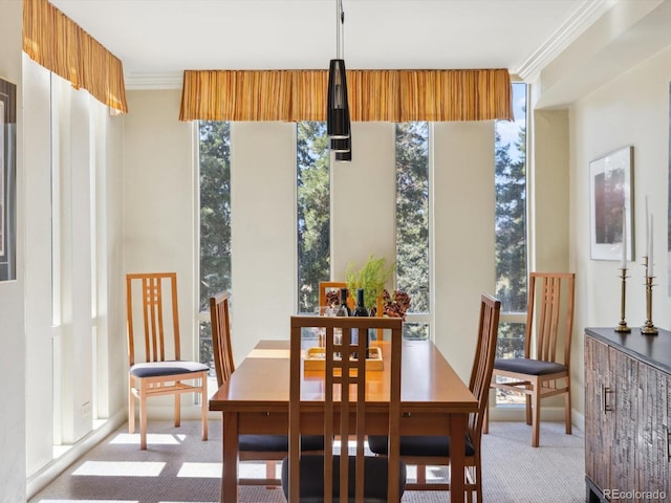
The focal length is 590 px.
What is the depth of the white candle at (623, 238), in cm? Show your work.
Edge pixels: (624, 208), (624, 270)
Physical size ≈ 32.8 cm
Size in the image = 270 - 208 = 62 px
Distance from the camera = focal length * physical size / size in the image = 590 * 32.8 / 62 = 312.1 cm
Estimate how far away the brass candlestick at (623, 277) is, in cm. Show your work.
Edge pixels: (622, 267), (622, 333)
Physical size ≈ 34.7 cm
Size in the image = 333 - 267 = 66 px
Distance from the camera = focal length * physical size / size in the image = 590 * 34.7 / 66 = 310.2 cm
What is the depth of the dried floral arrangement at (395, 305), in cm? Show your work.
Edge pixels: (397, 289), (397, 317)
Physical size ≈ 14.9 cm
Size in the image = 317 - 289 = 28 px
Distance from the camera = focal length * physical size / size in the image = 590 * 14.9 / 28 = 314.0 cm
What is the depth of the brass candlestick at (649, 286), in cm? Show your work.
Edge pixels: (649, 256), (649, 335)
Physical size ≈ 39.4 cm
Size in the image = 335 - 256 = 79 px
Distance from the camera = focal length * physical size / size in the image = 590 * 39.4 / 79 = 294.3 cm
